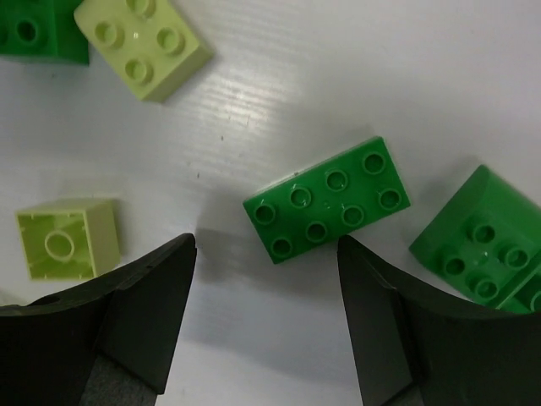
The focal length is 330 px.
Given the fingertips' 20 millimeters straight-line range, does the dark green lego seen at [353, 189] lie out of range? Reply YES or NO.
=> YES.
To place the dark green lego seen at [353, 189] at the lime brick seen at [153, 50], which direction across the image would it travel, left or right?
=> left
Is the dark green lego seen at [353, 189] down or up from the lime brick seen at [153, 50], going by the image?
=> down
